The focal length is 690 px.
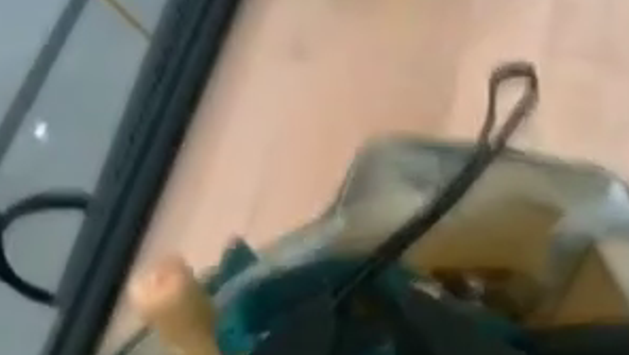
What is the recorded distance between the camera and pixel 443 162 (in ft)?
0.663

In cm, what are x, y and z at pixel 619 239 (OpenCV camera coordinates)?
(8.3, 1.7, 18.9)

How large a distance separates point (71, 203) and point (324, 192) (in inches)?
40.02

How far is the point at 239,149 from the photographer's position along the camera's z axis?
41.1 centimetres

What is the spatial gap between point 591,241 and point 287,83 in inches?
10.36

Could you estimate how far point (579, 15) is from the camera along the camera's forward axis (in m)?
0.395

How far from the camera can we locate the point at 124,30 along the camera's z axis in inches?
74.79

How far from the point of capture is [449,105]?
387 millimetres

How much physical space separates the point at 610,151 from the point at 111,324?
27.3 centimetres

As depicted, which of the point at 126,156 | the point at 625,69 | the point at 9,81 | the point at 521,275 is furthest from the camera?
the point at 9,81

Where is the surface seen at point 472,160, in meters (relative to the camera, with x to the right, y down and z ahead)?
(0.045, -0.005, 0.199)

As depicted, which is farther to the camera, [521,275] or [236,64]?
[236,64]

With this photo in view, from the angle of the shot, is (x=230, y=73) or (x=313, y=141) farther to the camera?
(x=230, y=73)

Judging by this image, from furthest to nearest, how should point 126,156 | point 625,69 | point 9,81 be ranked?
point 9,81 > point 126,156 > point 625,69

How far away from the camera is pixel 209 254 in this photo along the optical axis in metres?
0.376

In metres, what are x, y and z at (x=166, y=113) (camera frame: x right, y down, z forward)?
(-0.092, -0.039, 0.425)

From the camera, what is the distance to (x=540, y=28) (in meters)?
0.398

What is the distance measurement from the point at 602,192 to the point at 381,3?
27.8 centimetres

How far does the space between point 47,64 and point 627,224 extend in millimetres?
1938

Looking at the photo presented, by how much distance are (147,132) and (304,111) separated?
9.6 centimetres

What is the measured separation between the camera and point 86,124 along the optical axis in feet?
5.714

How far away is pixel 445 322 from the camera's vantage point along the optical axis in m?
0.092

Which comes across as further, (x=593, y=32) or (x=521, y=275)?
(x=593, y=32)
